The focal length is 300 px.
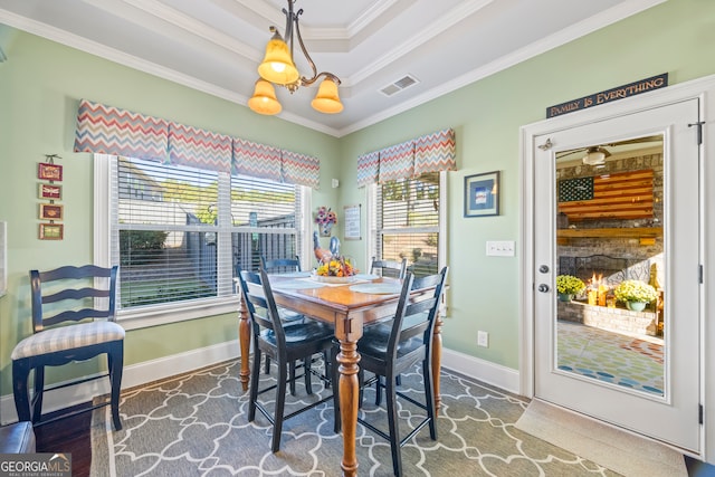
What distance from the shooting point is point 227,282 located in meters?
3.00

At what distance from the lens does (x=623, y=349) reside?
195 cm

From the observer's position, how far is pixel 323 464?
5.29 ft

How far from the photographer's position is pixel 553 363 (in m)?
2.19

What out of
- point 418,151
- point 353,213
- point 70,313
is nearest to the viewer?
point 70,313

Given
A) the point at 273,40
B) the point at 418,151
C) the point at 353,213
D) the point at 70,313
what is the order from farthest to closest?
the point at 353,213
the point at 418,151
the point at 70,313
the point at 273,40

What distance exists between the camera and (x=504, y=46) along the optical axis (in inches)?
88.8

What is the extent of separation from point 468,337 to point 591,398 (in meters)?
0.90

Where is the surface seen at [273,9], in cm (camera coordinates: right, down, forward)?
(-62, -167, 218)

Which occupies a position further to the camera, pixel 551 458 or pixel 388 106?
pixel 388 106

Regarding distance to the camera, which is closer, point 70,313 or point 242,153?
point 70,313

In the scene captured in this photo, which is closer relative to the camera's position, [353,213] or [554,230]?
[554,230]

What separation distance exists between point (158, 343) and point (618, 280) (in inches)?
139

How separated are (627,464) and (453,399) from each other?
0.98 m

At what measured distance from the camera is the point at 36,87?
2.05 m

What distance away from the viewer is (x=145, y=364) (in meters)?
2.46

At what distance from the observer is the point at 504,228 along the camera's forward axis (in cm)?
244

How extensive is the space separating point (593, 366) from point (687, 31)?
210cm

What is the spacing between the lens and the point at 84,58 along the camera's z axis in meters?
2.21

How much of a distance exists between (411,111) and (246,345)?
2.72 m

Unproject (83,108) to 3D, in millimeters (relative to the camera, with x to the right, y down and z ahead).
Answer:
(-1990, -940, 2162)

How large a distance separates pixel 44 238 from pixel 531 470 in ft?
11.0

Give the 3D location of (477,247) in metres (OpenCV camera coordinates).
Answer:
(1.05, 0.08, 2.61)
